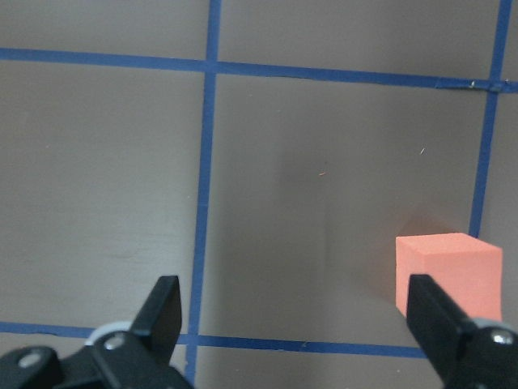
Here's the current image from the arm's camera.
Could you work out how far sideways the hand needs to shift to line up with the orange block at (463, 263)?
Right: 13.1 centimeters
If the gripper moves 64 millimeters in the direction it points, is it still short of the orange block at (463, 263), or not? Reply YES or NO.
YES
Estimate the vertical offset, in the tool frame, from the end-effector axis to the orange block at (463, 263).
Down: 3.7 centimeters
